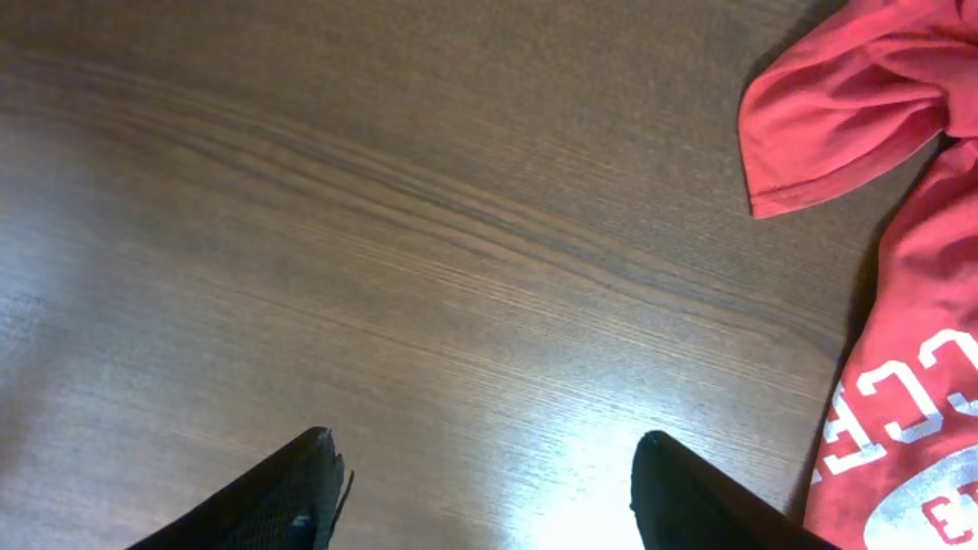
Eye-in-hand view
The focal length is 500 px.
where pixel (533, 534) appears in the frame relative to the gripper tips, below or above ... below
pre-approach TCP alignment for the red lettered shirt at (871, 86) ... 0.215 m right and 0.053 m up
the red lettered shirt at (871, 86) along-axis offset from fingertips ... 0.223 m
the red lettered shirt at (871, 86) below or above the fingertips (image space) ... above
